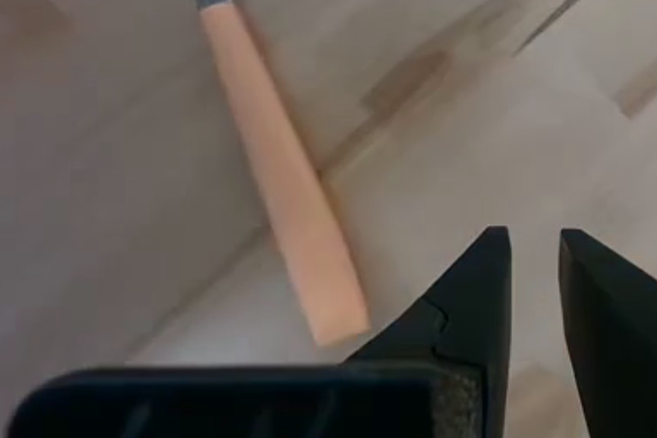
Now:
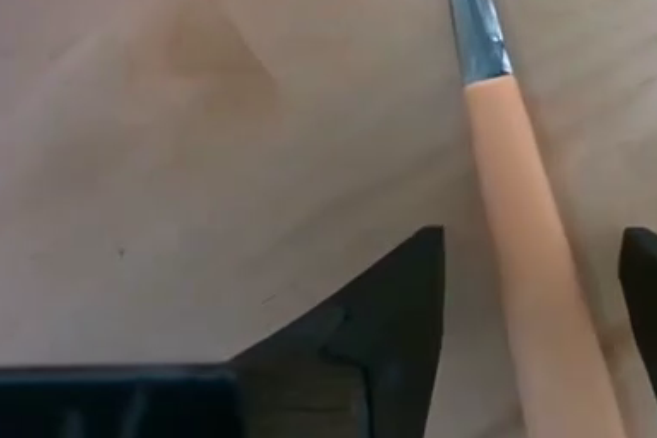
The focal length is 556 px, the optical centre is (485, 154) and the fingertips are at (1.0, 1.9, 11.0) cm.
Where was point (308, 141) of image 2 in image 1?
[97, 55]
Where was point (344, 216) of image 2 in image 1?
[131, 104]
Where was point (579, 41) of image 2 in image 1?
out of view
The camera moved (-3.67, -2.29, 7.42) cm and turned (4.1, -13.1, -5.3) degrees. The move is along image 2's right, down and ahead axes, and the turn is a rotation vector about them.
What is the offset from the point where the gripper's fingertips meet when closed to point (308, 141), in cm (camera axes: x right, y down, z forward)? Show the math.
Match in image 1: (97, 55)
Lens distortion: small
With the camera's turn undone = (97, 55) rotated by (-4.1, 13.1, 5.3) degrees = (273, 79)
Parallax in y = 79 - 141 = -62 px
Pixels from centre = 79 - 154 = -75 px
Depth = (focal length * move down - pixels from centre * move ahead) / parallax = (556 * (-2.29) - (-75) * 7.42) / (-62) = (-1273.24 - (-556.5)) / (-62) = -716.74 / (-62) = 11.6 cm
Right of the camera = (x - centre x) * depth / focal length = (308 - 485) * 11.6 / 556 = -3.7 cm
Down from the camera = (y - centre y) * depth / focal length = (141 - 154) * 11.6 / 556 = -0.3 cm
From the fingertips = (right, down, depth) - fingertips = (-3.7, -0.3, 11.6) - (1.0, 1.9, 11.0) = (-4.7, -2.2, 0.6) cm
Between the fingers? no
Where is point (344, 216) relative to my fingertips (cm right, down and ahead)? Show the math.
Match in image 1: (131, 104)
Lens distortion: small
With the camera's turn undone = (131, 104) rotated by (-4.1, 13.1, 5.3) degrees = (294, 124)
Parallax in y = 124 - 216 = -92 px
Pixels from centre = 124 - 154 = -30 px
Depth = (focal length * move down - pixels from centre * move ahead) / parallax = (556 * (-2.29) - (-30) * 7.42) / (-92) = (-1273.24 - (-222.6)) / (-92) = -1050.64 / (-92) = 11.4 cm
Right of the camera = (x - centre x) * depth / focal length = (344 - 485) * 11.4 / 556 = -2.9 cm
Down from the camera = (y - centre y) * depth / focal length = (216 - 154) * 11.4 / 556 = 1.3 cm
From the fingertips = (right, down, depth) - fingertips = (-2.9, 1.3, 11.4) - (1.0, 1.9, 11.0) = (-3.9, -0.6, 0.4) cm
Between the fingers? maybe
